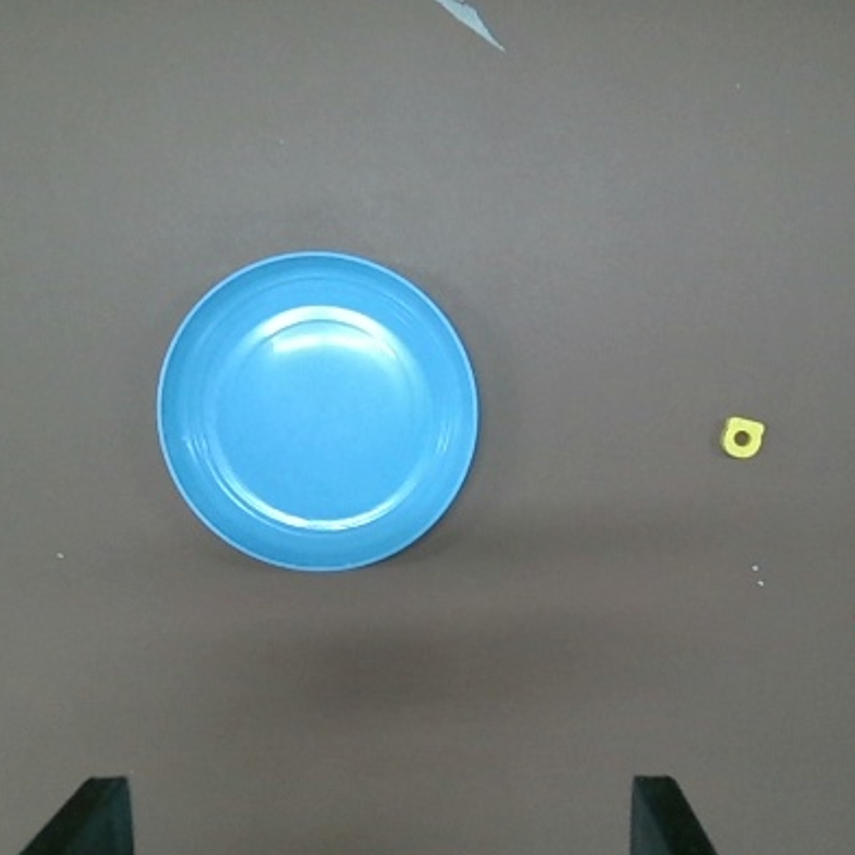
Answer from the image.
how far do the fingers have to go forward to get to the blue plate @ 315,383 38.1 centimeters
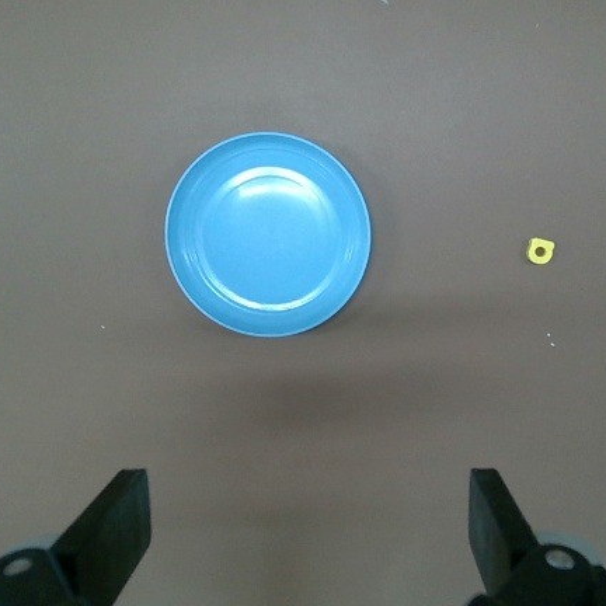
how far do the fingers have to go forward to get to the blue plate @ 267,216 38.1 centimeters
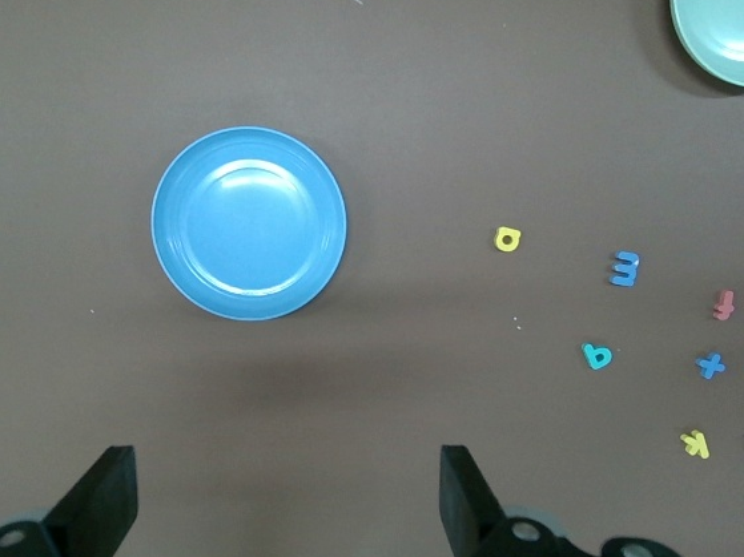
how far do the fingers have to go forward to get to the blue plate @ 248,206 38.1 centimeters
